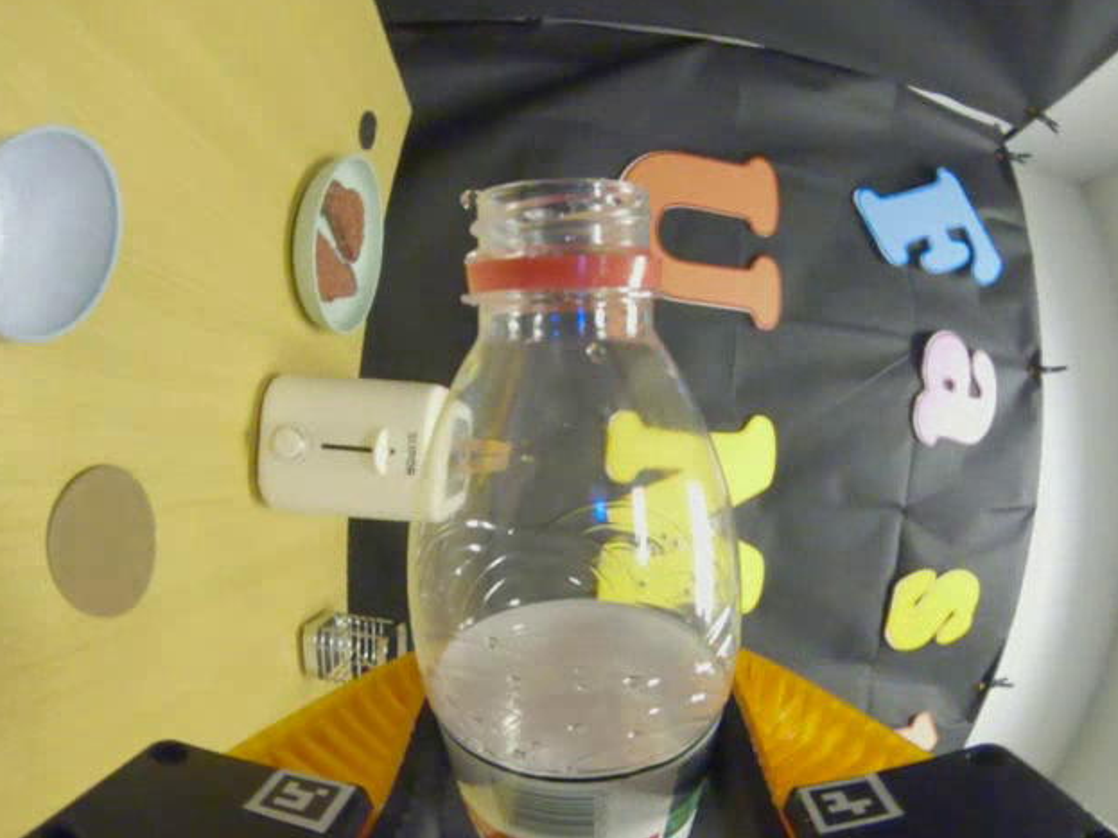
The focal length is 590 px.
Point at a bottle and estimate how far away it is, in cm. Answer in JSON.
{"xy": [575, 560], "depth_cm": 9.2}
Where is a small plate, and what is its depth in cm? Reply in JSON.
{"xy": [336, 314], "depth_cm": 62.6}
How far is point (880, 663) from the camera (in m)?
0.995
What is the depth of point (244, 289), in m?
0.455
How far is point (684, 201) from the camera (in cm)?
93.5
